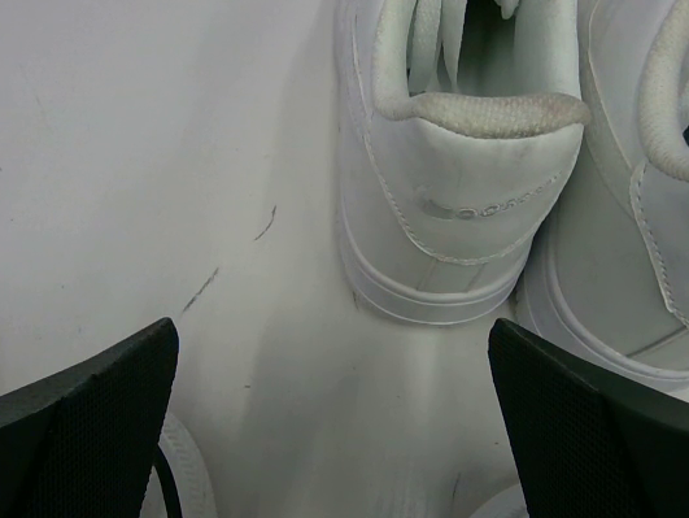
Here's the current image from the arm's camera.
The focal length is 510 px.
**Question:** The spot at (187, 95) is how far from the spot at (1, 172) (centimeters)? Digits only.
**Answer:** 9.6

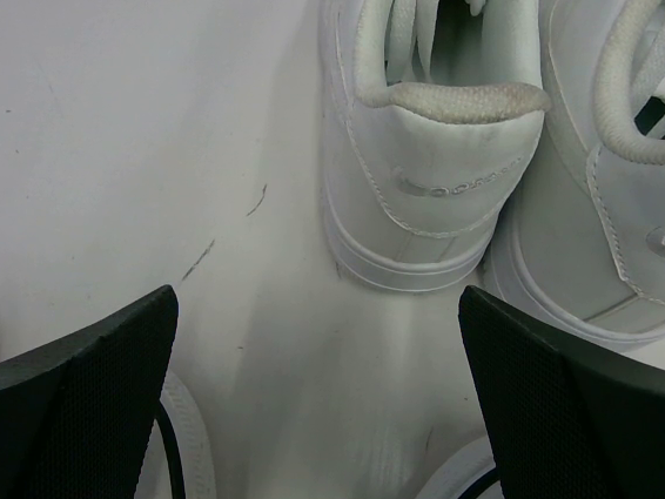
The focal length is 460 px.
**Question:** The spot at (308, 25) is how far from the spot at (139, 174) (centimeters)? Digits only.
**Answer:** 14.1

